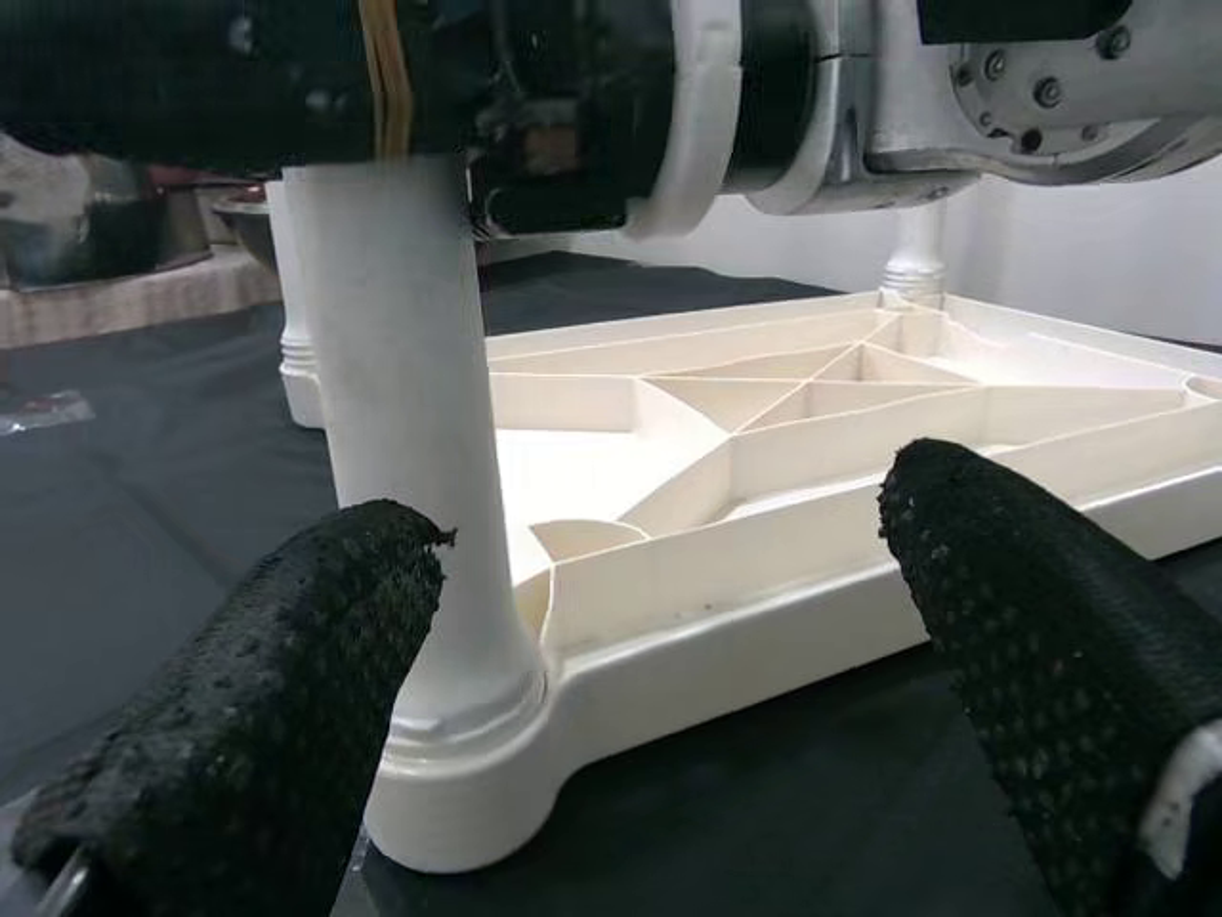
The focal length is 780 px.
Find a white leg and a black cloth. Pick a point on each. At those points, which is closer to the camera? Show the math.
White leg: pixel (913, 272), depth ≈ 56.7 cm
Black cloth: pixel (842, 797), depth ≈ 18.9 cm
Depths: 18.9 < 56.7
Answer: black cloth
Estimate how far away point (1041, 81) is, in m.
0.135
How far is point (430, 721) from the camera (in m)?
0.166
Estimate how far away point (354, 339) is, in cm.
13.9
